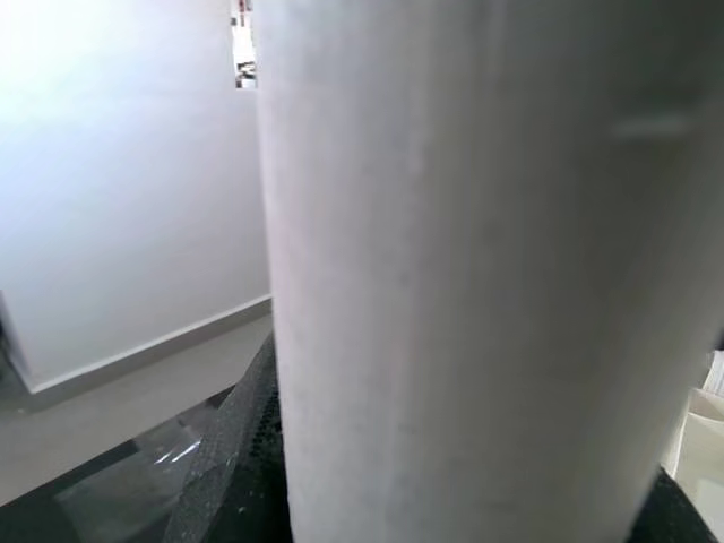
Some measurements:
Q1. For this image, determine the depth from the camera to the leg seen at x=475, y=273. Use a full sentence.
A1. The distance from the camera to the leg seen at x=475, y=273 is 5.3cm.

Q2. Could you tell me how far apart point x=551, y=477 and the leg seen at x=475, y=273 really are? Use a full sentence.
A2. Taking depth into account, point x=551, y=477 and the leg seen at x=475, y=273 are 3.5cm apart.

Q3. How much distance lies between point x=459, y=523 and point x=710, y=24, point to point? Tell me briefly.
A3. Straight-line distance, point x=459, y=523 to point x=710, y=24: 7.1cm.

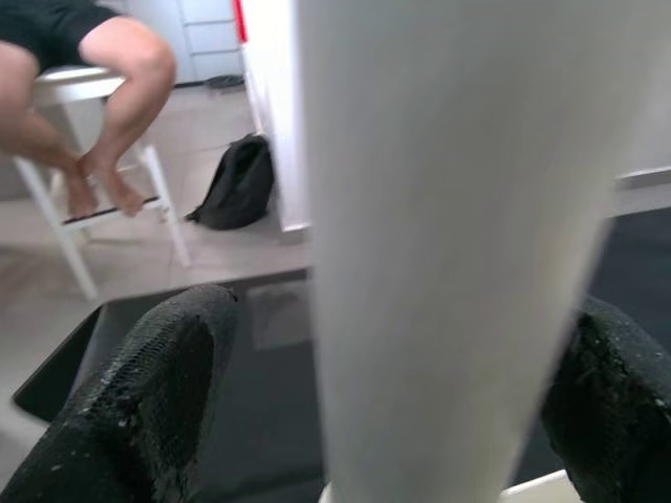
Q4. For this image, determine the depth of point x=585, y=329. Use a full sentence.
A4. The distance from the camera to point x=585, y=329 is 6.8cm.

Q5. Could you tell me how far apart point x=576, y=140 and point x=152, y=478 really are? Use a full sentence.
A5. Taking depth into account, point x=576, y=140 and point x=152, y=478 are 7.2cm apart.

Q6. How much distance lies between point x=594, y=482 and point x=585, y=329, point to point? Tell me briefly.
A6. Straight-line distance, point x=594, y=482 to point x=585, y=329: 2.6cm.

